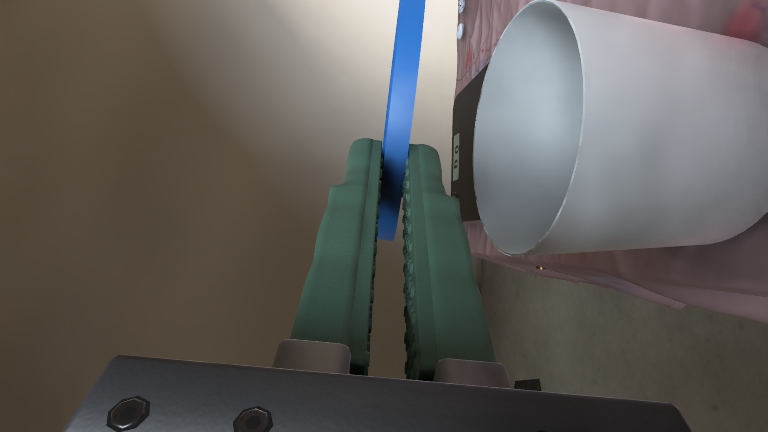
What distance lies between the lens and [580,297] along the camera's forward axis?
1.538m

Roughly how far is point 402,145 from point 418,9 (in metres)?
0.047

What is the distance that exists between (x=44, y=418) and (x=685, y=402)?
8.828 ft

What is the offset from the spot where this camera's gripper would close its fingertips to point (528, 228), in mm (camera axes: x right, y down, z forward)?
(76, 27, 78)

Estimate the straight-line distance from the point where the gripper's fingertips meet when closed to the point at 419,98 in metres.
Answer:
2.430

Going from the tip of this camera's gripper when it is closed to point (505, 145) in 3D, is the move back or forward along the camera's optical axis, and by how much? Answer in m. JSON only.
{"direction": "forward", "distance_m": 0.102}

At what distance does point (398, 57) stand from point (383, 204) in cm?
5.3

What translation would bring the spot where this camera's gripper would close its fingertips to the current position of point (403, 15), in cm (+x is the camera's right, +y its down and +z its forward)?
(0.3, -4.8, -1.5)

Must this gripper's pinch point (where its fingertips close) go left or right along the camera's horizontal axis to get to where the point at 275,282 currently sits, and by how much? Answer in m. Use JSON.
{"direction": "left", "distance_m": 0.577}

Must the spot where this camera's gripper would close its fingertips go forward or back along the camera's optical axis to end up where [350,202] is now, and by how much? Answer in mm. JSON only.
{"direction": "back", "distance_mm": 45}

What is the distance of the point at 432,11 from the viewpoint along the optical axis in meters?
2.532

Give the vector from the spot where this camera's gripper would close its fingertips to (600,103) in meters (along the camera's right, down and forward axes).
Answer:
(0.072, -0.019, -0.012)

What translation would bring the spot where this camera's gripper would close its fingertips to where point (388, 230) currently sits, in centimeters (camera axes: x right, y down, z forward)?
(-0.2, 2.6, 1.7)

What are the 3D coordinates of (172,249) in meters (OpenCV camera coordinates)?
(-1.088, 0.172, 2.295)

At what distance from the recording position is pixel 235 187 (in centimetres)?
234.9

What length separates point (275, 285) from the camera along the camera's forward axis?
2358 millimetres

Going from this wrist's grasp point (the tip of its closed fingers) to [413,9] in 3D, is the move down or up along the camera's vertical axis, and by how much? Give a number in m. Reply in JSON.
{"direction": "up", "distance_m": 0.051}

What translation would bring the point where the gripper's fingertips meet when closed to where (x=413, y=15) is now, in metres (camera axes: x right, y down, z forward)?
(0.007, -0.048, -0.015)

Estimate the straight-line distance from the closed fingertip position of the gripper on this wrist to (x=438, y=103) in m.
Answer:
2.448

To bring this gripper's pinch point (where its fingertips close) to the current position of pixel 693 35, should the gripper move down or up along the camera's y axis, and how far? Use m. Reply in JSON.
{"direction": "up", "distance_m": 0.053}
